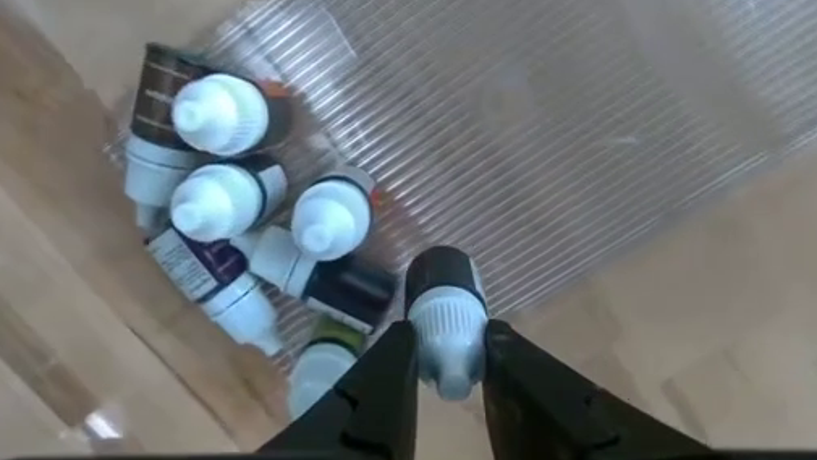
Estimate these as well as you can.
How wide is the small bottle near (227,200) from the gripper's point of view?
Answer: 1.7 cm
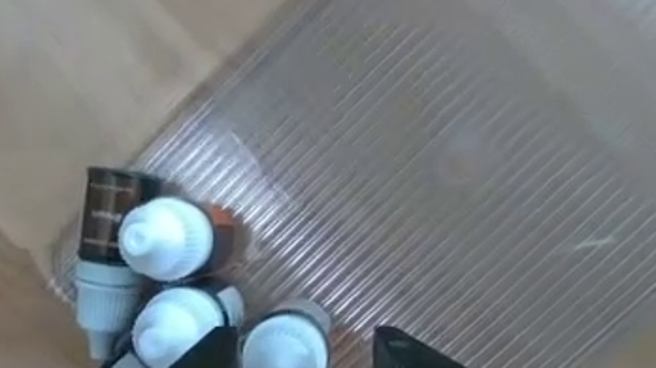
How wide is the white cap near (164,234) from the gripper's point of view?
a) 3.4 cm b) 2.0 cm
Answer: b)
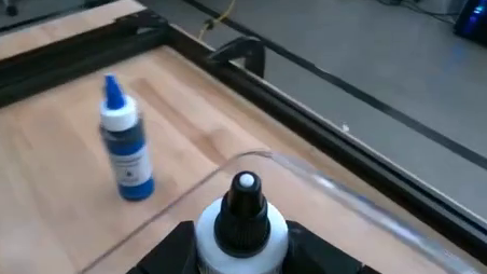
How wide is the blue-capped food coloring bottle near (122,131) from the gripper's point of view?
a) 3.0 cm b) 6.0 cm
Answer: a)
